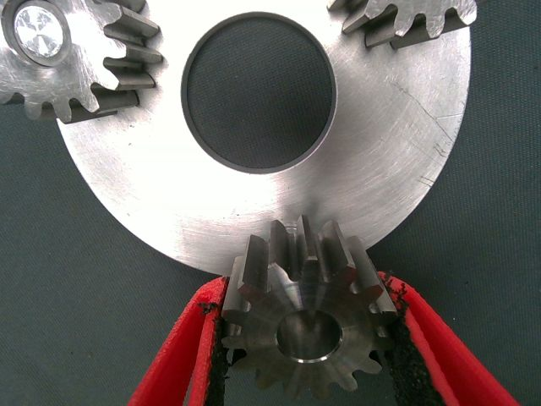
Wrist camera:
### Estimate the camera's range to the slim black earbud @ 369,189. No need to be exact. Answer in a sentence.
The camera can't see the slim black earbud from here.

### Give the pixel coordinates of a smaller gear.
307,326

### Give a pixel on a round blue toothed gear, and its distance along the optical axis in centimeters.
I can't spot any round blue toothed gear.

